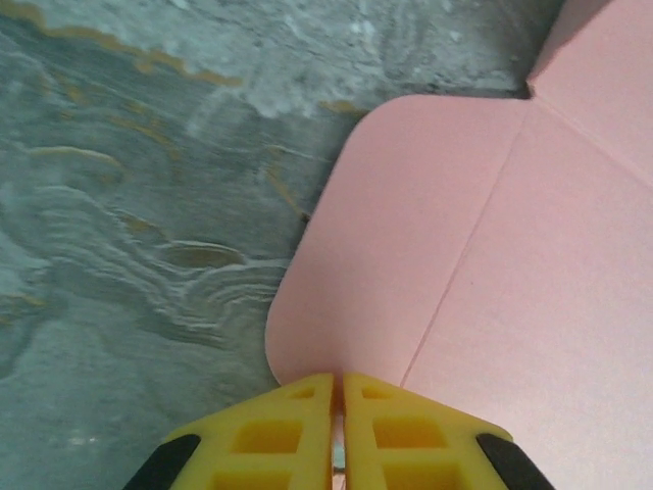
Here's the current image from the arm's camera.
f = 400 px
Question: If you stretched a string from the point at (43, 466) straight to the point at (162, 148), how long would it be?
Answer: Around 6.7 cm

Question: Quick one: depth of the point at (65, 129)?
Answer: Around 7.3 cm

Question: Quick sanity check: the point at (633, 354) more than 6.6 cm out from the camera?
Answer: Yes

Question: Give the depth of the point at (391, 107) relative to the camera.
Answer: Around 9.1 cm

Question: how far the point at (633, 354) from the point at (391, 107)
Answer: Around 10.5 cm

